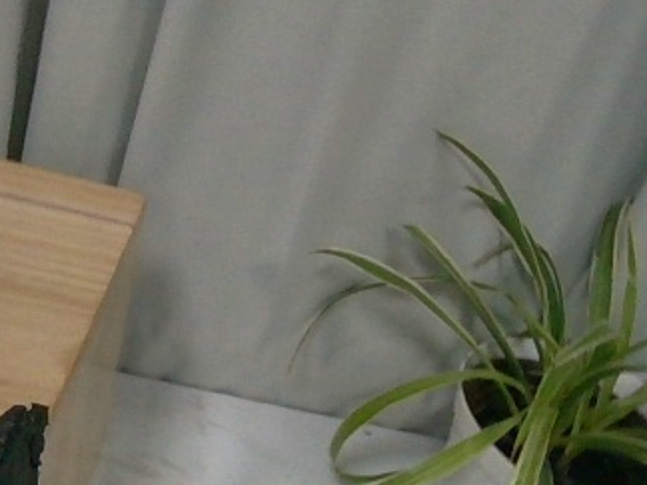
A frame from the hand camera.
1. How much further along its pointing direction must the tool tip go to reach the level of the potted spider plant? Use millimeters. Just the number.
293
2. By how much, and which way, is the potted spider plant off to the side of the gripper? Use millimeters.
right by 165
